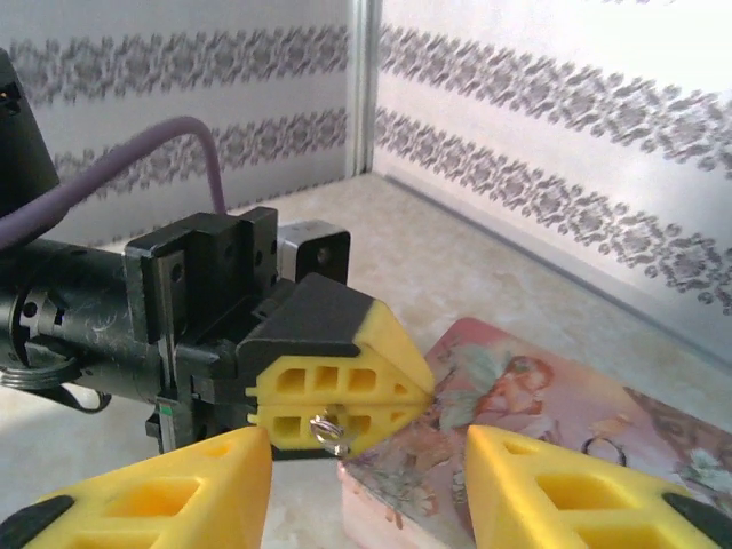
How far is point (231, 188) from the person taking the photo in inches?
29.92

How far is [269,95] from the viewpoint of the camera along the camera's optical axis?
723 mm

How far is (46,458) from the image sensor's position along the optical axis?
1.164ft

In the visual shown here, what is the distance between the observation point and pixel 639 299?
0.547 metres

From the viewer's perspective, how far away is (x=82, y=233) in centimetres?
65.0

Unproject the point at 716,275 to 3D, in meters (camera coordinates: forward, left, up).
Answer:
(0.474, -0.374, 0.005)

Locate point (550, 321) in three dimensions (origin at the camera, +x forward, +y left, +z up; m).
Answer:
(0.512, -0.210, -0.049)

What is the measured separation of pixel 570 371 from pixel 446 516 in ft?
0.506

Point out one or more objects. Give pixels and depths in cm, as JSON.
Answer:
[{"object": "pink tin", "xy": [539, 402], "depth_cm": 31.2}]

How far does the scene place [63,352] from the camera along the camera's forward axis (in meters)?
0.157

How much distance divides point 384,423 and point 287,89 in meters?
0.695

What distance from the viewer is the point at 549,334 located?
496 millimetres

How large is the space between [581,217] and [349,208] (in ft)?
1.107

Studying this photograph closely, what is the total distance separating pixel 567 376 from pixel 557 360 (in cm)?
1.7

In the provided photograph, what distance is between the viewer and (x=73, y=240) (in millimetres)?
647

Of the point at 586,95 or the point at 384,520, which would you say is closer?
the point at 384,520

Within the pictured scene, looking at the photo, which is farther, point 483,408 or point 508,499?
point 483,408

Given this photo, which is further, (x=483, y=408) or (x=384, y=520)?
(x=483, y=408)
